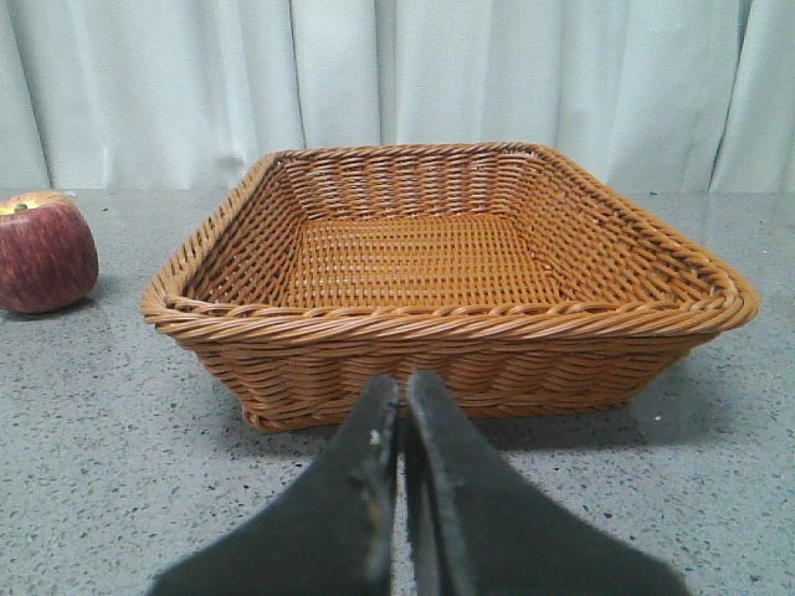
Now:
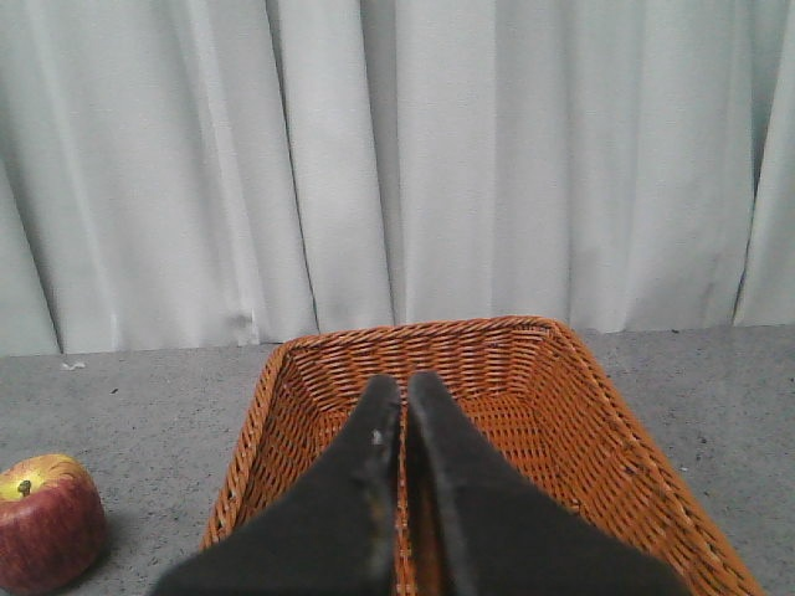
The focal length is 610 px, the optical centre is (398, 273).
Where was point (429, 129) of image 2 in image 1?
out of view
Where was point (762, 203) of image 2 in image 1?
[745, 60]
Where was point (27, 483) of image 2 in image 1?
[24, 205]
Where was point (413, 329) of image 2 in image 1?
[402, 147]
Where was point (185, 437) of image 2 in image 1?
[175, 238]
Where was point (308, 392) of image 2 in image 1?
[297, 199]
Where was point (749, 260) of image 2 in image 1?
[729, 120]
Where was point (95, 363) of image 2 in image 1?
[85, 194]
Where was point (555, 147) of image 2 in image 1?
out of view
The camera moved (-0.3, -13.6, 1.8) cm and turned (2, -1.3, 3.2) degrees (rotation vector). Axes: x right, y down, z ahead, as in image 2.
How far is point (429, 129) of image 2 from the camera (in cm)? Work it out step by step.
Same point in image 1: out of view, so can't triangulate
Depth by eye ≈ 56.1 cm
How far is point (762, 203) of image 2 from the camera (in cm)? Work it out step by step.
Same point in image 1: (745, 60)
Lens distortion: small
Corrected for the turn = (745, 60) rotated by (-2, 1.3, -3.2) degrees = (747, 62)
Parallax in y = 62 - 203 = -141 px
Pixels from centre = 62 - 273 = -211 px
Depth = (focal length × move down - pixels from centre × move ahead) / parallax = (610 × (-13.6) - (-211) × 1.8) / (-141) = (-8296 - (-379.8)) / (-141) = -7916.2 / (-141) = 56.1 cm
